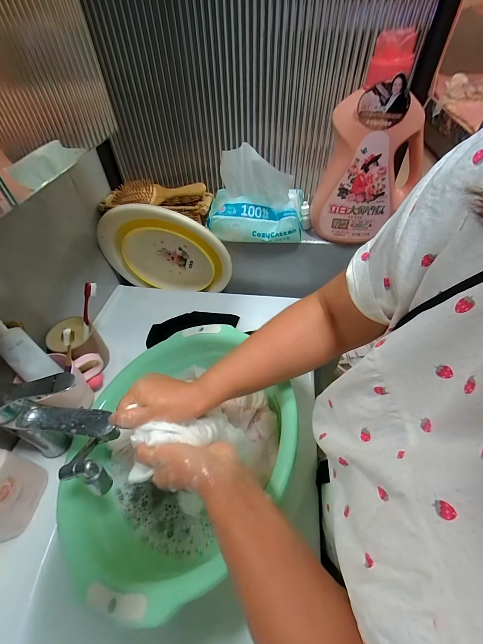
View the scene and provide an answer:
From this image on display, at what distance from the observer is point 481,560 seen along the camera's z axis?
129mm

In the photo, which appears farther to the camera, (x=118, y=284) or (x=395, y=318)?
(x=118, y=284)

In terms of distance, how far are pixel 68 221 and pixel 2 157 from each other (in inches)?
9.69

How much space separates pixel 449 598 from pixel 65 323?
59.4cm

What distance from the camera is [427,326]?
0.617 feet

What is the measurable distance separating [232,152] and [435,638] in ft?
1.958

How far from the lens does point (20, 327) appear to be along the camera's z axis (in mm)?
429

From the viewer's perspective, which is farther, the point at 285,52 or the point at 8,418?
the point at 285,52

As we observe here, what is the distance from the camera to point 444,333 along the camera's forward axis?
0.597 feet

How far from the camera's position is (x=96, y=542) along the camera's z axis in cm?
38.5

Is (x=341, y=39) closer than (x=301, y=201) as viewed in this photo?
Yes

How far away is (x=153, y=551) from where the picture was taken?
40.5 centimetres

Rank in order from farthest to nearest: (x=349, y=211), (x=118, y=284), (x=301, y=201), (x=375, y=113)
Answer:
(x=118, y=284)
(x=301, y=201)
(x=349, y=211)
(x=375, y=113)

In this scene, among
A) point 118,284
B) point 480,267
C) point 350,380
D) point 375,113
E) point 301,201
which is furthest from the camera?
point 118,284

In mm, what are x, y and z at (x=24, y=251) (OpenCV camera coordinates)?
(-452, -147, 586)

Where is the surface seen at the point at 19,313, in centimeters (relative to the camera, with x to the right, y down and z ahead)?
(-49.6, -2.0, 63.0)

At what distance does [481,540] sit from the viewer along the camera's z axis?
131mm

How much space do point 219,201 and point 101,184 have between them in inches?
11.14

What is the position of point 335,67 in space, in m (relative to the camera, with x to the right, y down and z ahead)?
(0.154, -0.419, 0.463)

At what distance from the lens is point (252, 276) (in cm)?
69.6

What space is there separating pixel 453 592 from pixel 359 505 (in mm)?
79

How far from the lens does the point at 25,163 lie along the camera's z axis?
54.7 cm

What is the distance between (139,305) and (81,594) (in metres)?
0.463
